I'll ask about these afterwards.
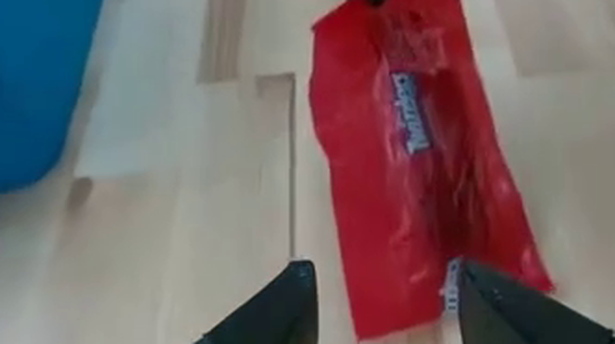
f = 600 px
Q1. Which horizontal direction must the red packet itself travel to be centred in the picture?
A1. left

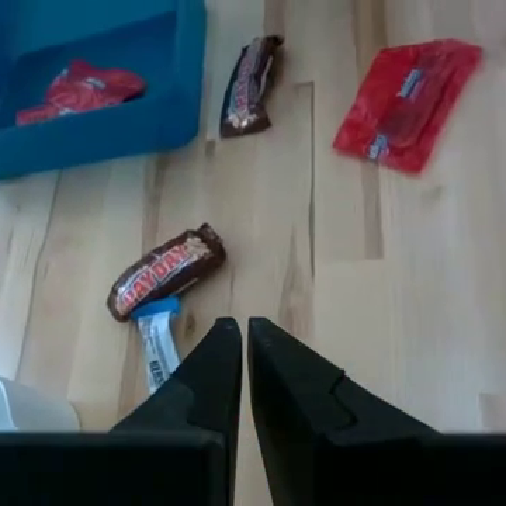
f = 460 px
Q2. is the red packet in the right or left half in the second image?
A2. right

